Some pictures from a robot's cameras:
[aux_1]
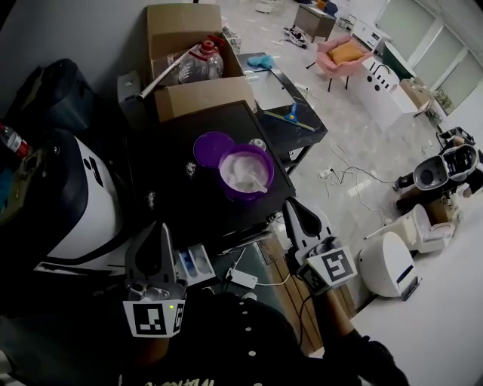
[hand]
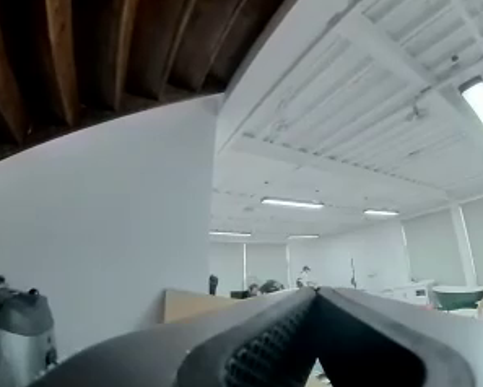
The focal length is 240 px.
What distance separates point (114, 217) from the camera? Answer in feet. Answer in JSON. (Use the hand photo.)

{"result_ft": 4.5}

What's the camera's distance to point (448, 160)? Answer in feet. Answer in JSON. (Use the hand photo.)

{"result_ft": 8.9}

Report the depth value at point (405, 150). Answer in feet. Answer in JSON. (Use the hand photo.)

{"result_ft": 8.7}

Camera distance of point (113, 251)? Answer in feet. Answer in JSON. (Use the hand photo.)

{"result_ft": 4.3}

